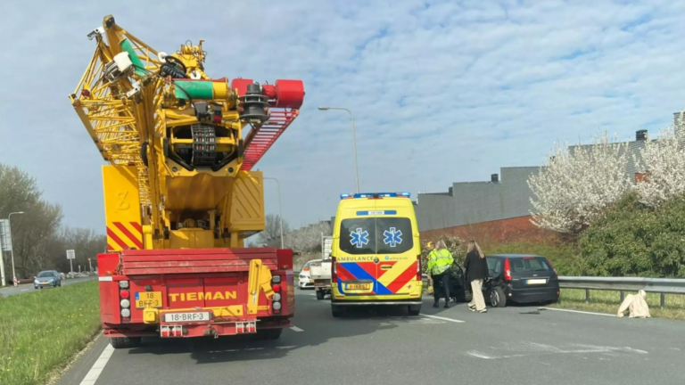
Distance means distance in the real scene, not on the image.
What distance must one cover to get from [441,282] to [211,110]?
9.47m

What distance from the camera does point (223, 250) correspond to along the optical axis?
8445mm

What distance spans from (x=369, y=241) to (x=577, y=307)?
5.09m

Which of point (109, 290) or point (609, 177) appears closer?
point (109, 290)

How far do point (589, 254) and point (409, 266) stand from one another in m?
12.5

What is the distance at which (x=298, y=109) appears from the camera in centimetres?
779

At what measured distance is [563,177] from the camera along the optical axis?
91.2 feet

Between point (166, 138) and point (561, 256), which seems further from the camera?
point (561, 256)

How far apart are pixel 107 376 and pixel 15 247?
235ft

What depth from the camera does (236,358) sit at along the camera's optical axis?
332 inches

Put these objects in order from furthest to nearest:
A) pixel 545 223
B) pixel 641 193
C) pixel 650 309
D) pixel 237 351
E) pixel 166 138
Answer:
1. pixel 545 223
2. pixel 641 193
3. pixel 650 309
4. pixel 237 351
5. pixel 166 138

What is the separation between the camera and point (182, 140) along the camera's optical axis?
299 inches

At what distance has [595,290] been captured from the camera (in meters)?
18.1

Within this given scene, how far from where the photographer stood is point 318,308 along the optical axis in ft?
52.7

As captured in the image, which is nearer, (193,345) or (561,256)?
(193,345)

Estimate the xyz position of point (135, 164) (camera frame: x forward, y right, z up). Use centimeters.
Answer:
(1009, -343, 46)

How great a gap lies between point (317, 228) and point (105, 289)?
6681 centimetres

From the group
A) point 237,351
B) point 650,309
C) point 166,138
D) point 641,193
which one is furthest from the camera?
point 641,193

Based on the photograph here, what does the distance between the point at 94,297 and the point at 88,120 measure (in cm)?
1569

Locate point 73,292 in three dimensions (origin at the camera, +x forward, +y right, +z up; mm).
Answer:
(28344, -12472, -4654)

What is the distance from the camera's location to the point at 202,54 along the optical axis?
31.7ft

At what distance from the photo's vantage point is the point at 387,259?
12.7m

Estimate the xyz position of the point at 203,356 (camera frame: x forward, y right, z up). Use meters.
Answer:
(8.73, -1.98, -2.34)
